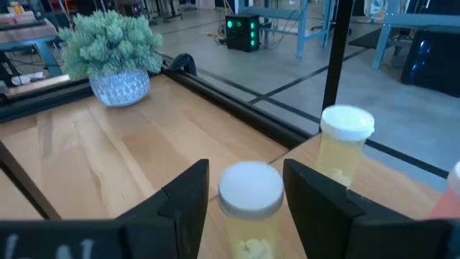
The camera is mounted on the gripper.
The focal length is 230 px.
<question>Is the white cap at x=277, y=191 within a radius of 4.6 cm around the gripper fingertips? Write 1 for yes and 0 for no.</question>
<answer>1</answer>
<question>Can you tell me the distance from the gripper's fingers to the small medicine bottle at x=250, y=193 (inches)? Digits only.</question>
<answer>0.9</answer>
